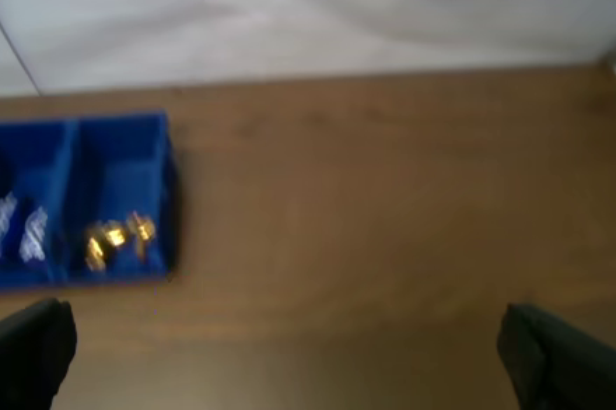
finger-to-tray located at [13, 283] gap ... 43 centimetres
